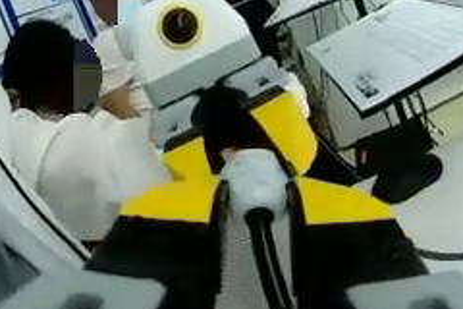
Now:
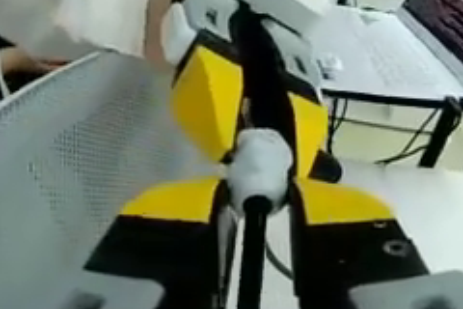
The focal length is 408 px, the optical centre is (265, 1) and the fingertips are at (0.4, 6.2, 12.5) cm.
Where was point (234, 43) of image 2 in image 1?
[195, 125]
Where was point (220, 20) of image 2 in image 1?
[183, 120]
